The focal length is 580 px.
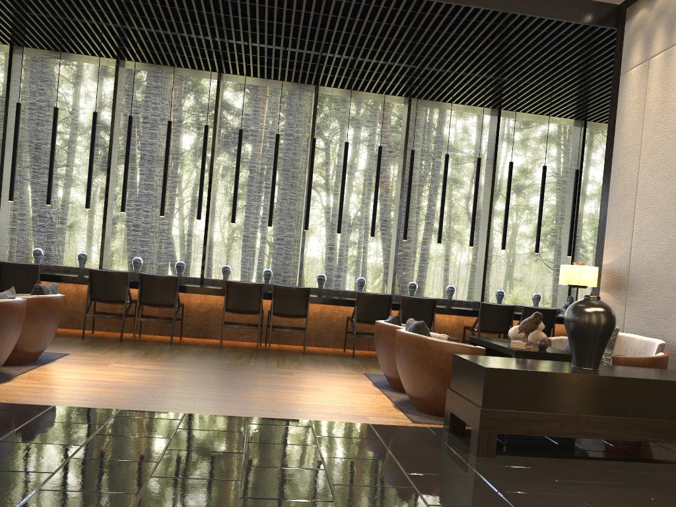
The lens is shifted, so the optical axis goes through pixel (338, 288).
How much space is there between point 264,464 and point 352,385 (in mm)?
2507

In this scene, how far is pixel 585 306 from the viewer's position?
3.69m

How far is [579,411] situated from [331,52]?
6.54m

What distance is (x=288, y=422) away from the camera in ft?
12.3

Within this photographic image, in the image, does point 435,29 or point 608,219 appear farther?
point 435,29

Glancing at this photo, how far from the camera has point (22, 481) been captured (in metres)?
2.41

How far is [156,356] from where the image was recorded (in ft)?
19.6

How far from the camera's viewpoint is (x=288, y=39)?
8.00m

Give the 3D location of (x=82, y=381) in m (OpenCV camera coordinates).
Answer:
(-1.95, 0.72, 4.46)

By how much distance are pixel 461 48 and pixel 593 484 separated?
5.95 meters

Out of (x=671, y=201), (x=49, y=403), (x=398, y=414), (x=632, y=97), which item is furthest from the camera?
(x=632, y=97)

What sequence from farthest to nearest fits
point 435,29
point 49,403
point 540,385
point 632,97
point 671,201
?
point 435,29 > point 632,97 > point 671,201 > point 49,403 > point 540,385

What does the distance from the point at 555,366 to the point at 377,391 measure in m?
1.80

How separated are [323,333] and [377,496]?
545 cm

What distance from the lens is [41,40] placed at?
27.4 feet

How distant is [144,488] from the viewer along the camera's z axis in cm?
245

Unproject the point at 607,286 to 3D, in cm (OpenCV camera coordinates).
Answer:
(283, -1, 613)

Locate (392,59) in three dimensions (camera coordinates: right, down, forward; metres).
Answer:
(0.78, -3.28, 8.38)

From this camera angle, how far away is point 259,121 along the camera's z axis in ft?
29.8

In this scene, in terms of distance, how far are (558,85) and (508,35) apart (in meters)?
1.88

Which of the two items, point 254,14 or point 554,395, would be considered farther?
point 254,14

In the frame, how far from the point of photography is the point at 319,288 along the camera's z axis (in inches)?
365

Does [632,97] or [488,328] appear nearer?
[632,97]
